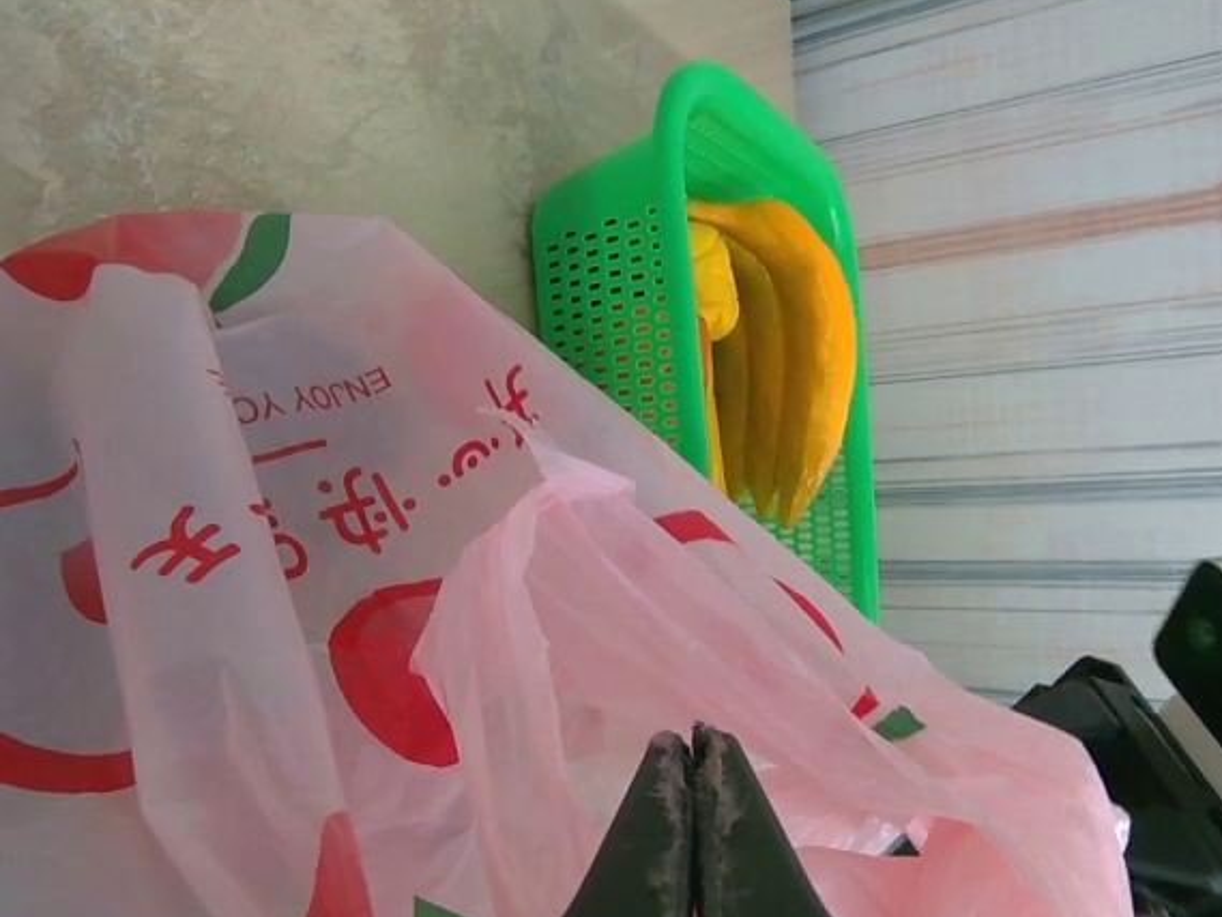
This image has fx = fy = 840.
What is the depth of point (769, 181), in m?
0.477
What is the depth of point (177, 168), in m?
0.246
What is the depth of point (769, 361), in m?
0.504
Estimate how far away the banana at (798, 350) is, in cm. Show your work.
Physical size ~ 15.3 cm
Opposite edges: (755, 203), (833, 465)
Size in pixels = sqrt((833 - 755)**2 + (465 - 203)**2) = 273 px
Distance from the camera = focal length * physical size / size in pixels = 840 * 15.3 / 273 = 47.1 cm
